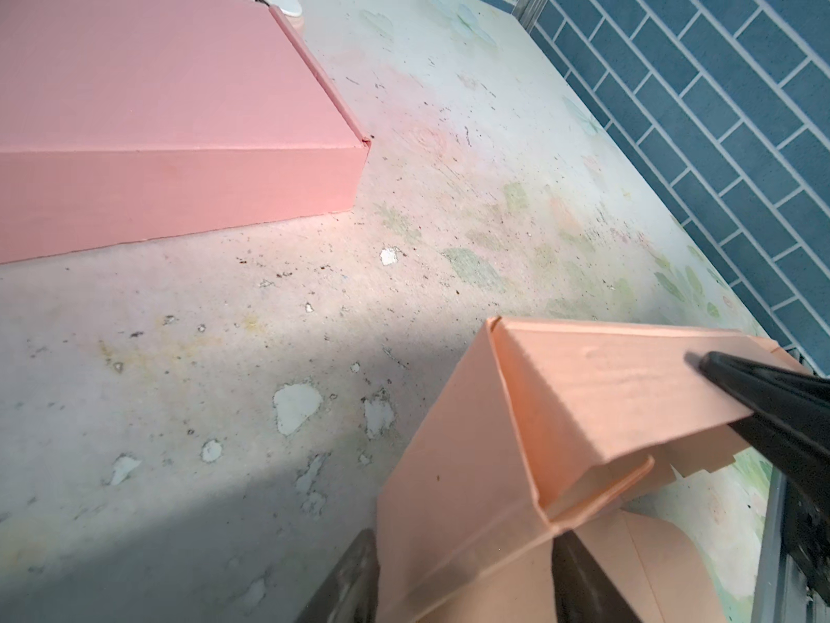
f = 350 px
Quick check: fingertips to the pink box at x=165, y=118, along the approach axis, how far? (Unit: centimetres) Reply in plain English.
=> In the pointing direction, the distance still to close between the jaws and the pink box is 9.3 cm.
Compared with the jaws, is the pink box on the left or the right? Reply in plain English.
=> Horizontally, the pink box is offset from the gripper to the left.
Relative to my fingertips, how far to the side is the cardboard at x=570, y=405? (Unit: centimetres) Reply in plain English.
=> Measured left/right from the fingertips, the cardboard at x=570, y=405 sits 2.3 cm right.
